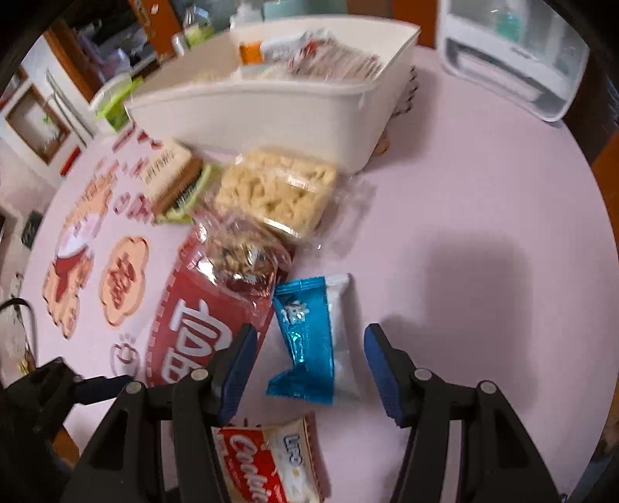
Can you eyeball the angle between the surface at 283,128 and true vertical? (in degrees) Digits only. 3
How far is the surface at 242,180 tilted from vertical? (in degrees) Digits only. 85
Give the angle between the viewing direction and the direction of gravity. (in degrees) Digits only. 25
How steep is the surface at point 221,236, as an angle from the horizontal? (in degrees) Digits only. 18
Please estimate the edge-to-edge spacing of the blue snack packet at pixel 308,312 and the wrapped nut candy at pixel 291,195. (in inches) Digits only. 0.9
